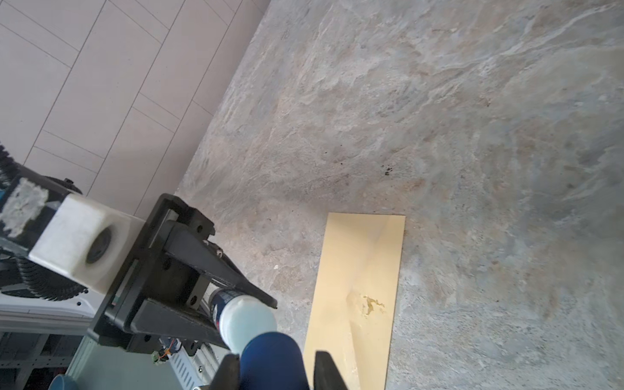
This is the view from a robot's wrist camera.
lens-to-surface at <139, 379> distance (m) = 0.541
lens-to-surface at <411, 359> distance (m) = 0.330
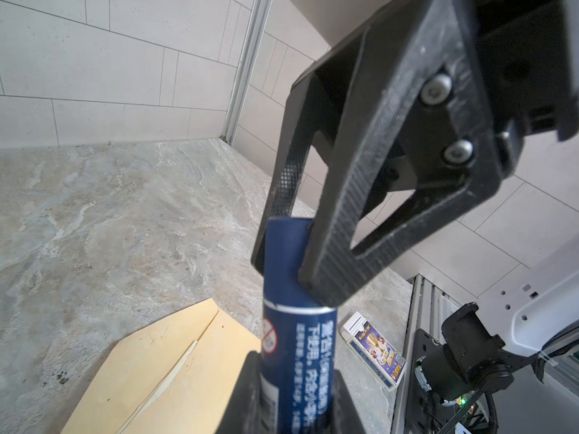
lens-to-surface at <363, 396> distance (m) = 0.340
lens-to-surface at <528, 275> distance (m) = 0.294
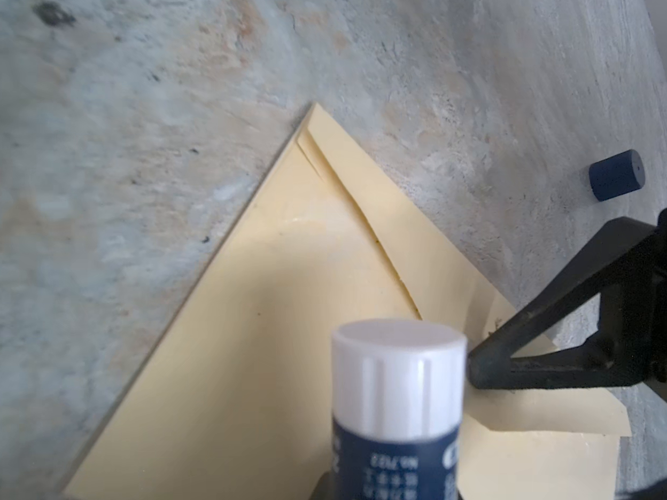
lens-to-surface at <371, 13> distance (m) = 0.147
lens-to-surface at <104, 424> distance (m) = 0.076
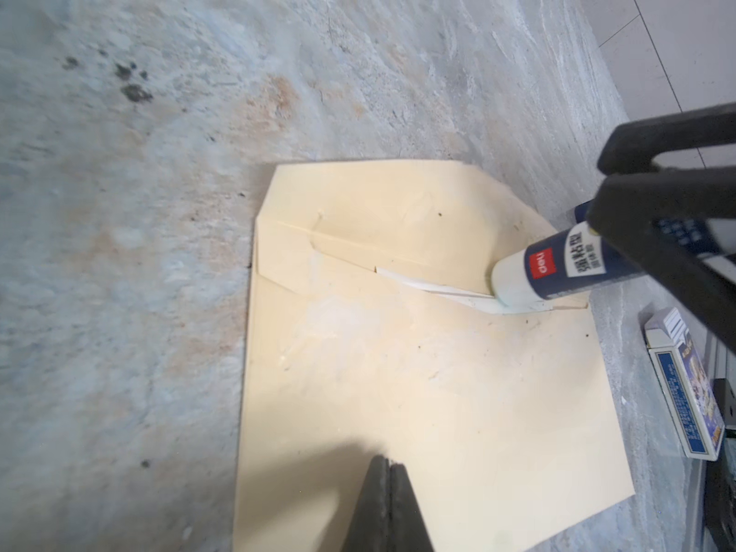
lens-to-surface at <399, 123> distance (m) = 0.152
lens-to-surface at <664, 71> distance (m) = 0.458
